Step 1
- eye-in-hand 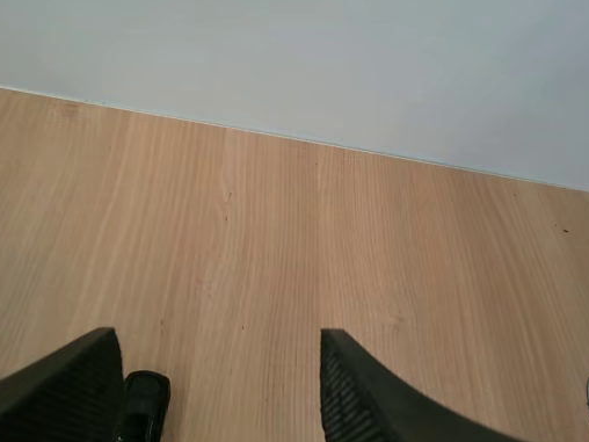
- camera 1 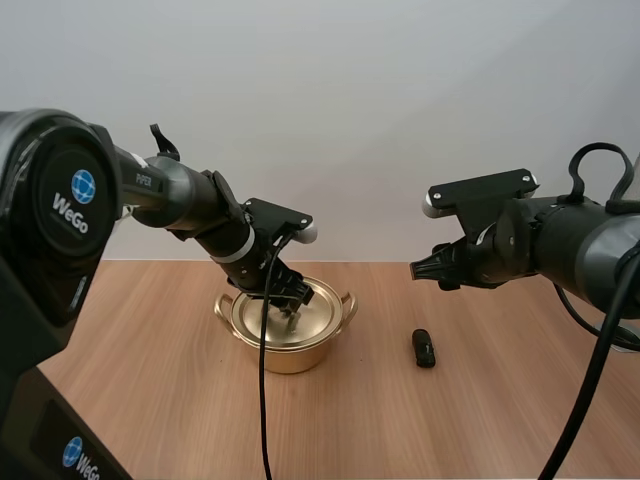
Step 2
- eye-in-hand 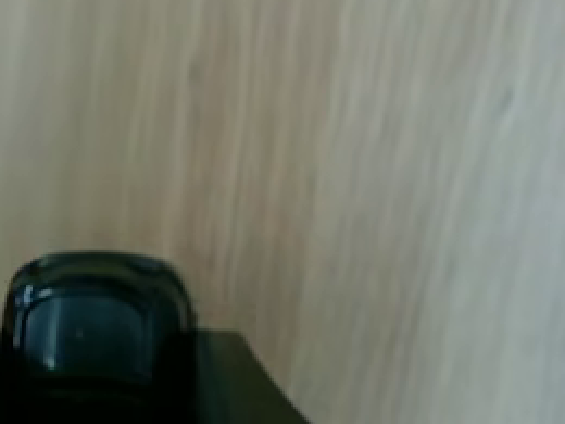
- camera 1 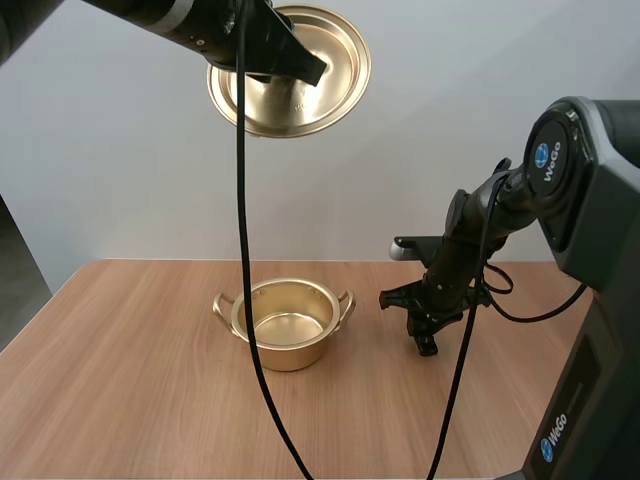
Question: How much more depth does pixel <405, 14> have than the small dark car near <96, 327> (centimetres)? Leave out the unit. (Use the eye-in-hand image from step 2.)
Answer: 2.9

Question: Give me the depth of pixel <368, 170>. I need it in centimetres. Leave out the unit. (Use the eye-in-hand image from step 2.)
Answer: 14.4

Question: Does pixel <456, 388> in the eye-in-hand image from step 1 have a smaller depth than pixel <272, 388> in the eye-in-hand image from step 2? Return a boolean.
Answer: False

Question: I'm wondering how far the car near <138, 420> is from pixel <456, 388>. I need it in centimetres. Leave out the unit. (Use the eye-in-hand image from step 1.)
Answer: 20.8

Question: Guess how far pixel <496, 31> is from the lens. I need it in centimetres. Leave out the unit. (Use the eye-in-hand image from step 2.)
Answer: 14.2

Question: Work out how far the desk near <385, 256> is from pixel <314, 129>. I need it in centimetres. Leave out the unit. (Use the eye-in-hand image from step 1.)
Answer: 12.8

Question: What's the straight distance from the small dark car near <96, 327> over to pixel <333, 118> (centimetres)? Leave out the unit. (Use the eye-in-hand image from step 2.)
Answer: 5.5

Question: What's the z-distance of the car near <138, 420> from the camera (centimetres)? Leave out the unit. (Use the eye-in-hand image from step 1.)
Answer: 23.2

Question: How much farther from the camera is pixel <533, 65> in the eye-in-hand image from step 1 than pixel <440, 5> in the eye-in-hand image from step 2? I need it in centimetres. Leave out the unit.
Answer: 20.1

